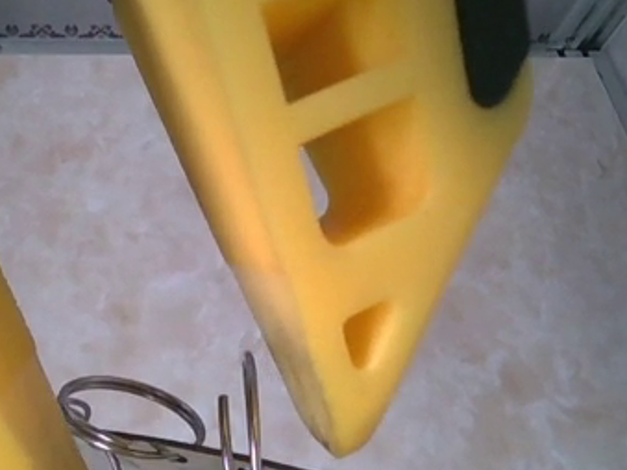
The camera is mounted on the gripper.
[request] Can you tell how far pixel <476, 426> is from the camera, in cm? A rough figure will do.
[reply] Roughly 57 cm.
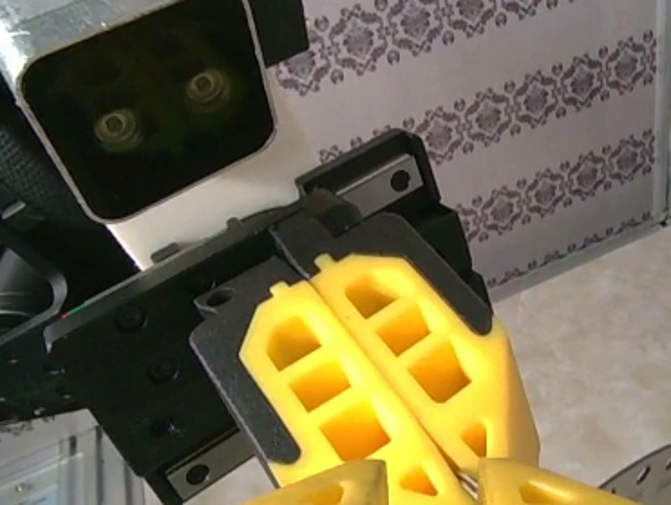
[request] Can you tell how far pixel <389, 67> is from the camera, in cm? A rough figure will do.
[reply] Roughly 70 cm.
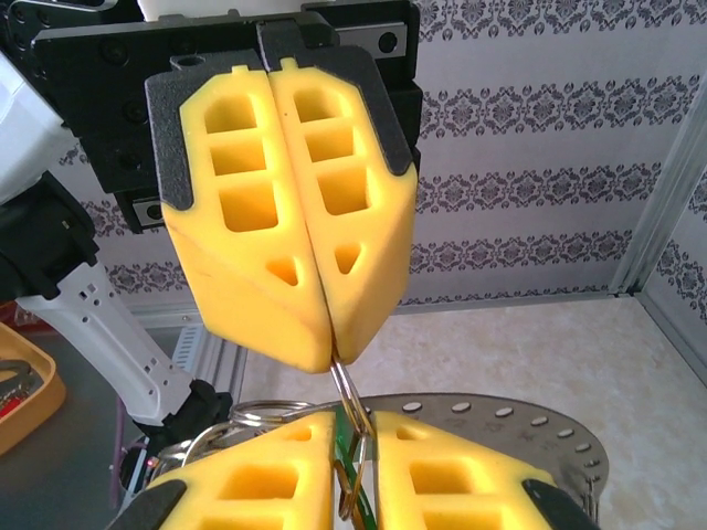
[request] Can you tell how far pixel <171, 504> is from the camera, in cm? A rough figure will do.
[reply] Roughly 6 cm.
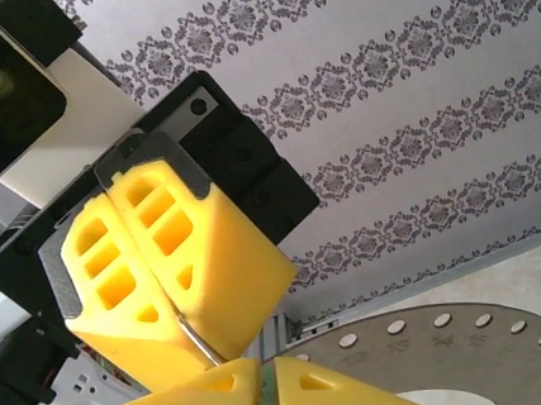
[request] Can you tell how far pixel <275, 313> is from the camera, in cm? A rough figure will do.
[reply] Roughly 88 cm.
